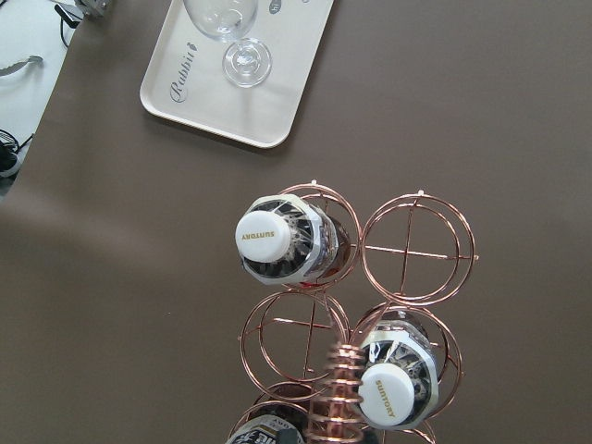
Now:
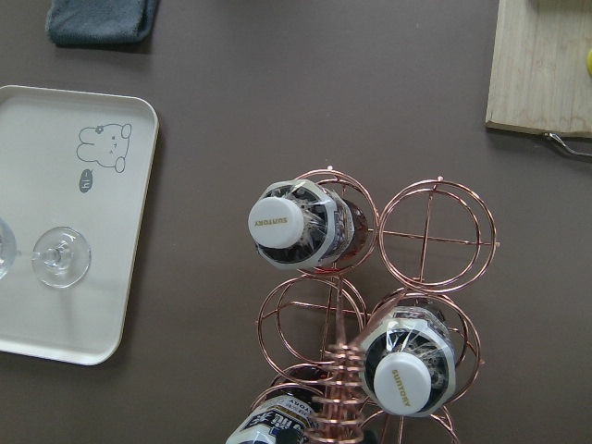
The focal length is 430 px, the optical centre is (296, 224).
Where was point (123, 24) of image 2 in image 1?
out of view
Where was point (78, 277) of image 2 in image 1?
[259, 80]
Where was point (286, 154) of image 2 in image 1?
[448, 10]
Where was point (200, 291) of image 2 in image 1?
[358, 109]
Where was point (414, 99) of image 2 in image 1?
out of view
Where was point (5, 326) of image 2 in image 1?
[192, 109]
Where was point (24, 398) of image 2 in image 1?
[200, 168]
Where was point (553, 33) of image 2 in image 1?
out of view
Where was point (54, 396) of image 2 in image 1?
[225, 170]
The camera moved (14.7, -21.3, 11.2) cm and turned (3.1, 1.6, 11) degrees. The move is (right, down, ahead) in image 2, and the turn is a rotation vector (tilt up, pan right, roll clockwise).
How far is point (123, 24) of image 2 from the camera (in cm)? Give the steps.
Match in image 1: out of view, so can't triangulate
Depth ~ 51.6 cm
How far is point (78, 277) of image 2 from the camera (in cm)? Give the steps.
Match in image 1: (259, 80)
Lens distortion: small
Without the rotation = (259, 80) rotated by (-3.1, -1.6, -11) degrees = (223, 115)
Parallax in y = 115 - 277 = -162 px
Pixels from centre = 115 - 224 = -109 px
Depth = (focal length * move down - pixels from centre * move ahead) / parallax = (430 * (-21.3) - (-109) * 11.2) / (-162) = (-9159 - (-1220.8)) / (-162) = -7938.2 / (-162) = 49.0 cm
